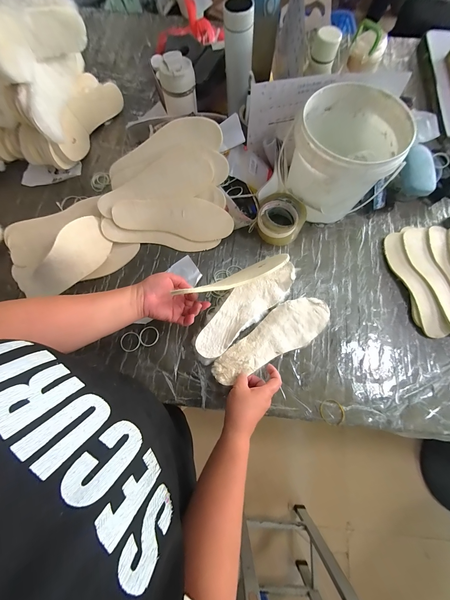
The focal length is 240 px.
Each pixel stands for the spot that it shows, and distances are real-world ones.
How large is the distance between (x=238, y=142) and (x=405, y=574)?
1.693 metres

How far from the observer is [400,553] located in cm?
99.8

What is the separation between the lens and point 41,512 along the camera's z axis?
0.153 metres

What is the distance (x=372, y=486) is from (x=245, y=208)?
130.8 centimetres

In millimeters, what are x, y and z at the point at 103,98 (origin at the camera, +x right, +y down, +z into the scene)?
(-340, -564, 664)

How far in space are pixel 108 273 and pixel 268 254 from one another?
38.3cm

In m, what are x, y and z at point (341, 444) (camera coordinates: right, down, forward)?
(0.557, 0.690, 1.130)

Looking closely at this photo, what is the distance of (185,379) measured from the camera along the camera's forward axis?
0.483 meters

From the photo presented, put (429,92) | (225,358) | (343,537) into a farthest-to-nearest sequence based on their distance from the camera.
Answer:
(343,537) → (429,92) → (225,358)

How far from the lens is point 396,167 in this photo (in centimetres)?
43.9

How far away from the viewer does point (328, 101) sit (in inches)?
19.39

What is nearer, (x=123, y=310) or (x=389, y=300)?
(x=123, y=310)

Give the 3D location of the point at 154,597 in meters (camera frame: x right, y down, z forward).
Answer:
(-0.049, 0.206, 0.164)

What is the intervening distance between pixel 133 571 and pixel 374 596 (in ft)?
4.471

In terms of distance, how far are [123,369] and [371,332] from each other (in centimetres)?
53.2

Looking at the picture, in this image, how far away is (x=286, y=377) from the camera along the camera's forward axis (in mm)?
493

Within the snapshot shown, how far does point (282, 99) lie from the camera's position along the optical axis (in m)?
0.494

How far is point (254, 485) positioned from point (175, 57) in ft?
4.913

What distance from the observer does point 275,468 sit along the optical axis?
3.654ft

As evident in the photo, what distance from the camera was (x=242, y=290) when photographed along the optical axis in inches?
20.99

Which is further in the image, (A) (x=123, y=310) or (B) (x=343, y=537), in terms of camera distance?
(B) (x=343, y=537)

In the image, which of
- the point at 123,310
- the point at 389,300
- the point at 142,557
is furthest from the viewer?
the point at 389,300

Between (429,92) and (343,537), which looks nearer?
(429,92)
